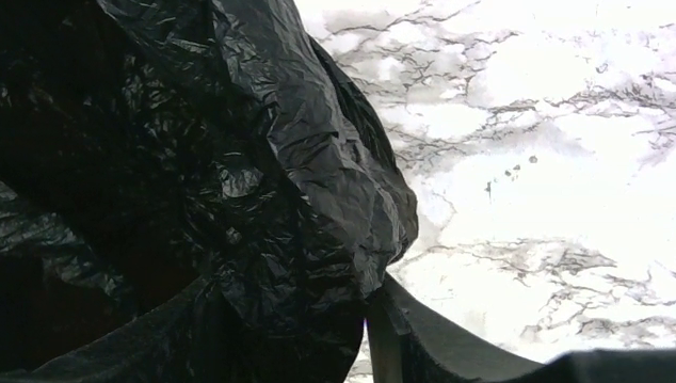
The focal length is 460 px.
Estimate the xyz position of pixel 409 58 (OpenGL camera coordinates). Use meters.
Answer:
(0.049, 0.092, -0.328)

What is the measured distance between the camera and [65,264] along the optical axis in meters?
0.236

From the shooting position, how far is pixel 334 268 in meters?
0.115

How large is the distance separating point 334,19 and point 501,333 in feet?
0.874

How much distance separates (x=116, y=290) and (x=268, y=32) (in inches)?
7.40

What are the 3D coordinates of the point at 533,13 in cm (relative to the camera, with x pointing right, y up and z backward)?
(12.9, 11.8, -31.7)

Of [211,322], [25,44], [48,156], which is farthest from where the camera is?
[48,156]

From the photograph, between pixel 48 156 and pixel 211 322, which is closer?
pixel 211 322

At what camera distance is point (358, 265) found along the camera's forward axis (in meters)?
0.116

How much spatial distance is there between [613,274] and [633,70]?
14.4 centimetres

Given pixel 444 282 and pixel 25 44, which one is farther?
pixel 444 282

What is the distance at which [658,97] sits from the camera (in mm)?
322

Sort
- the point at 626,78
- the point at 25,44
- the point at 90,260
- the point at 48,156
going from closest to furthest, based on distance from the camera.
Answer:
the point at 25,44
the point at 48,156
the point at 90,260
the point at 626,78

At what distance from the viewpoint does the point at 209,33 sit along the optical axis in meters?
0.110

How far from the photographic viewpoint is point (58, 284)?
235 millimetres

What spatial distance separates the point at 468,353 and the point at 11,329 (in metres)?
0.243

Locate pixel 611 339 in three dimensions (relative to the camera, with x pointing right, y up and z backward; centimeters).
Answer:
(20.9, -11.4, -35.6)

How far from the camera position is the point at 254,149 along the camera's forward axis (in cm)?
11.5

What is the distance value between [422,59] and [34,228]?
0.261 meters

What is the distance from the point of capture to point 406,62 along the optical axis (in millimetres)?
329

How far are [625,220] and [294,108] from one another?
12.41 inches

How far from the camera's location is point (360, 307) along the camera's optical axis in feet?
0.390

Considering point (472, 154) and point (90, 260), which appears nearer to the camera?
point (90, 260)
